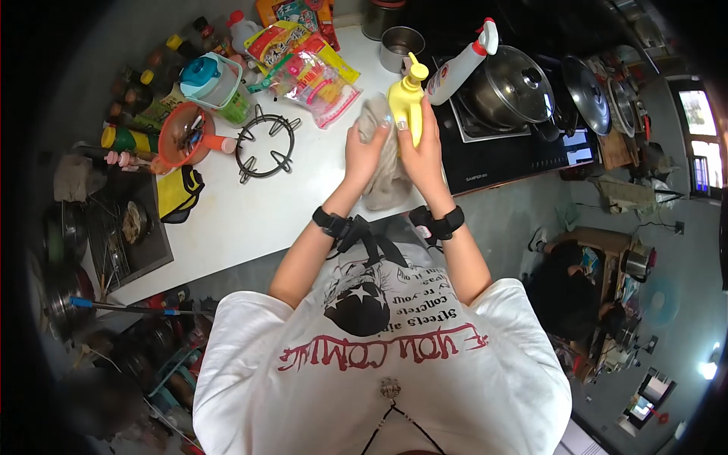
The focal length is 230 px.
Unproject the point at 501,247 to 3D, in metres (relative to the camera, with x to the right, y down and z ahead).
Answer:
(0.844, 0.060, 1.504)

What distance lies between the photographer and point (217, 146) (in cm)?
37.6

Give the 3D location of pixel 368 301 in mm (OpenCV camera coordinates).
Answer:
(-18, 77, 283)

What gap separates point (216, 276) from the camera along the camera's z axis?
1.227 metres

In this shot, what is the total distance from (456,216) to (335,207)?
189 mm

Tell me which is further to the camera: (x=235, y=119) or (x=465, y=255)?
(x=235, y=119)

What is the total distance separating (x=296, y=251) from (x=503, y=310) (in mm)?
318

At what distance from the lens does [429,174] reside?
13.13 inches

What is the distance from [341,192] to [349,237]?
80mm

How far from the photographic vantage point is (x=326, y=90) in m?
0.467

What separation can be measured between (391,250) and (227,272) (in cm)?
125.7

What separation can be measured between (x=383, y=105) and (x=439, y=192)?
0.555 ft

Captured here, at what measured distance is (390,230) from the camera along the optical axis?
2.915ft

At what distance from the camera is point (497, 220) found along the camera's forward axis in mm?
1464

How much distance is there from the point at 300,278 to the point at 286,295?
0.129ft

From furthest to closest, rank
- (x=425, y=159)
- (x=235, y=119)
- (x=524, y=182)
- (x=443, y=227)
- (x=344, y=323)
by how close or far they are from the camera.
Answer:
(x=524, y=182)
(x=235, y=119)
(x=443, y=227)
(x=425, y=159)
(x=344, y=323)

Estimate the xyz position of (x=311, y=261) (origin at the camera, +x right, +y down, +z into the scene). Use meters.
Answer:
(-0.110, 0.034, 0.352)

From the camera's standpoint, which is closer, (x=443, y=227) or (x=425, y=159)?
(x=425, y=159)

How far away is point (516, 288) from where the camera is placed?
0.990 ft

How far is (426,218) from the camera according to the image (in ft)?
1.306

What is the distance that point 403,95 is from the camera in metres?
0.343

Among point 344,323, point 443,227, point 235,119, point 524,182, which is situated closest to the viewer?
point 344,323

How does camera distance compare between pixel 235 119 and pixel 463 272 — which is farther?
pixel 235 119
